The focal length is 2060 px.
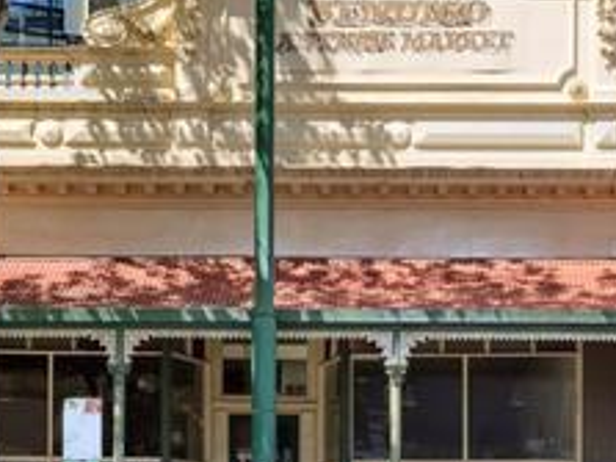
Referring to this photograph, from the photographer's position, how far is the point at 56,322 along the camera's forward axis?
898 inches

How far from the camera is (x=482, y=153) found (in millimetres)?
25295

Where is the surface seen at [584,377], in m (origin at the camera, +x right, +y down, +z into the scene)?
(3.34, 1.77, 24.79)

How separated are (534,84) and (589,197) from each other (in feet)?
5.18

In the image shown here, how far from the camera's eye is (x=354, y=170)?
24845 mm

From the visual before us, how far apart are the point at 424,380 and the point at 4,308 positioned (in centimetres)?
546

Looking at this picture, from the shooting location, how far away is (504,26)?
2552cm

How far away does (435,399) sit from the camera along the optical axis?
25.3m

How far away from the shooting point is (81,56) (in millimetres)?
25782

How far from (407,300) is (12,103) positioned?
5610 millimetres

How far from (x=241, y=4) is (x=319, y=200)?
2.66 meters

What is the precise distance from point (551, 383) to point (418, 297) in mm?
2316

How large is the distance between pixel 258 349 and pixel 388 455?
12.4ft

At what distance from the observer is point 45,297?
2391cm

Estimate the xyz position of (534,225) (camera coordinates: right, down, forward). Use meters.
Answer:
(2.78, -0.07, 25.25)

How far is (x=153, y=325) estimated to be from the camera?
22.7m

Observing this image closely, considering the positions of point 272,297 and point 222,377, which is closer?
point 272,297

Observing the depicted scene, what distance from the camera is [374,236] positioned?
83.1ft

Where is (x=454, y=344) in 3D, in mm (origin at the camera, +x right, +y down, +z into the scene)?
(1790, 1385, 25143)
